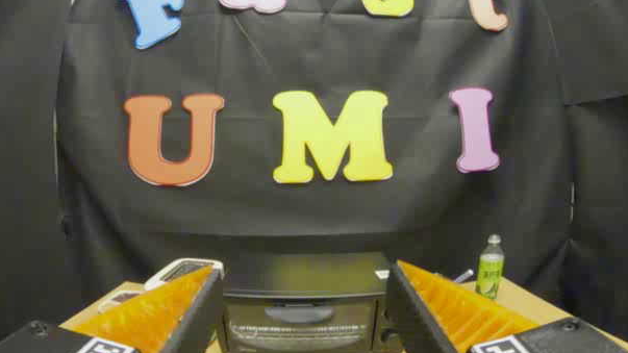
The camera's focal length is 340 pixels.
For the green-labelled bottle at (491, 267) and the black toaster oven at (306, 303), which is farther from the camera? green-labelled bottle
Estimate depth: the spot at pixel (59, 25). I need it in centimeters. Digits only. 74.8
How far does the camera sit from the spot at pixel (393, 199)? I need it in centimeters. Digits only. 94.2
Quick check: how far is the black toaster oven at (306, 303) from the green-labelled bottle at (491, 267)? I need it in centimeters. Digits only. 44.8
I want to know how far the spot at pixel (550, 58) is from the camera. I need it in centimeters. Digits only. 96.5
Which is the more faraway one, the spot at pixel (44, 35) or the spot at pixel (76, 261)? spot at pixel (76, 261)
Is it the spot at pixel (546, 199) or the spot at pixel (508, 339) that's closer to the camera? spot at pixel (508, 339)
